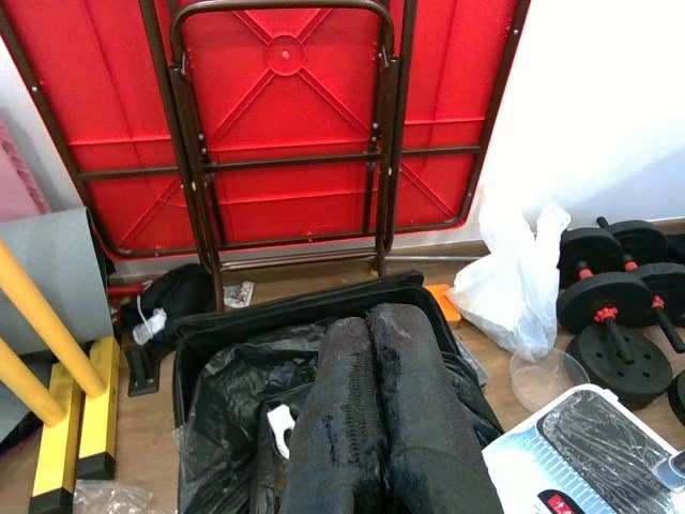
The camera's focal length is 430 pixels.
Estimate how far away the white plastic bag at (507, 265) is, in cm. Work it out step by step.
Actual size ≈ 34.2 cm
Endpoints: (498, 344), (514, 208)
Size in the image = √((514 − 498)² + (344 − 208)²) = 137 px
Depth = focal length × actual size / size in the image = 430 × 34.2 / 137 = 107.3 cm
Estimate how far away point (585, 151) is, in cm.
113.9
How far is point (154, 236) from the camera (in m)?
0.97
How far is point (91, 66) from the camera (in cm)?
72.2
